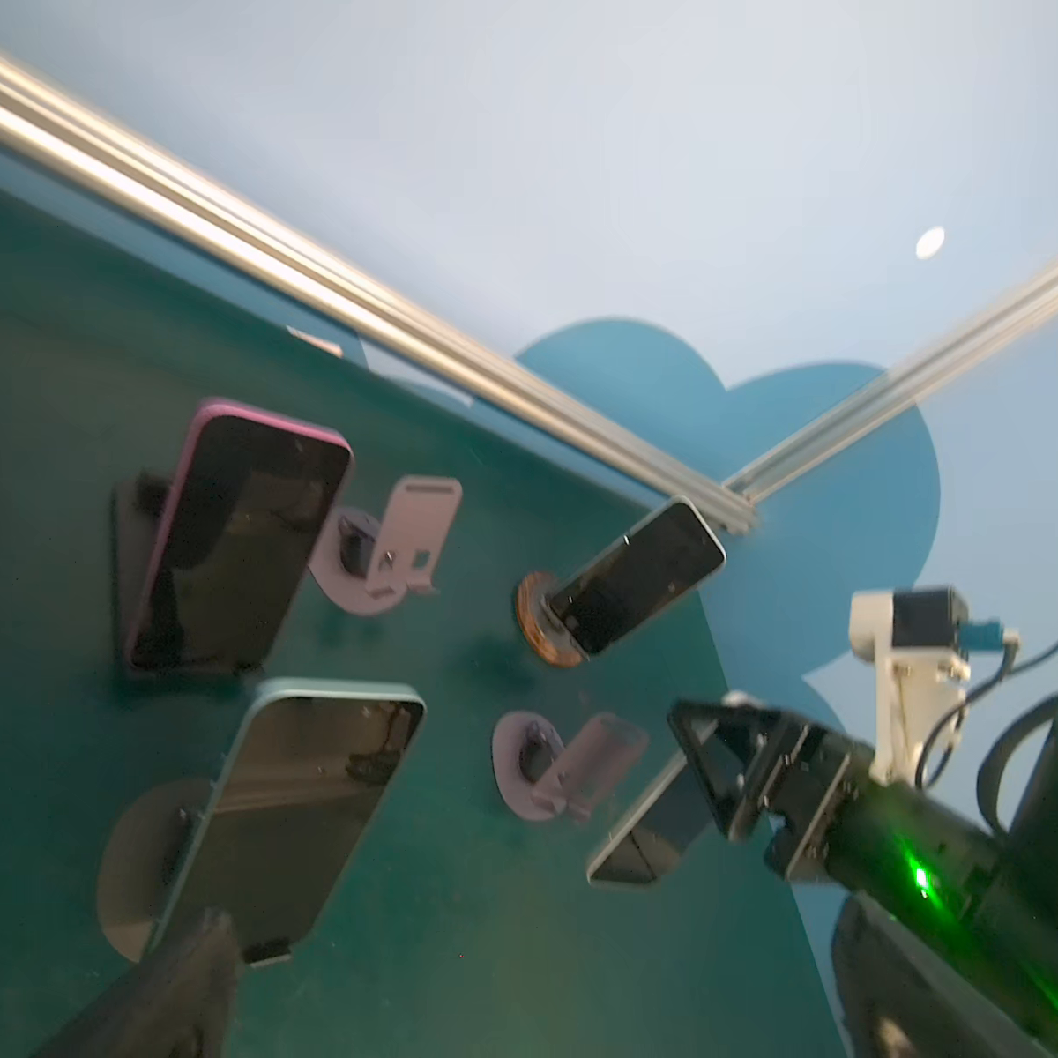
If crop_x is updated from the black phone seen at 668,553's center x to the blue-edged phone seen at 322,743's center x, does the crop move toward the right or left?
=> left
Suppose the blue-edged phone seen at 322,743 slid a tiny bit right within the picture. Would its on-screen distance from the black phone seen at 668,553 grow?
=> no
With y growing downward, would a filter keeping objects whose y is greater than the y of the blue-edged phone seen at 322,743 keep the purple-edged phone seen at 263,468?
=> no
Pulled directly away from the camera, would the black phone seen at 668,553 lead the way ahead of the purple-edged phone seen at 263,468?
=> yes
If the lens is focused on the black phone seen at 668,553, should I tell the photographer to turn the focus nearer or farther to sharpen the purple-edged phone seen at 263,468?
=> nearer
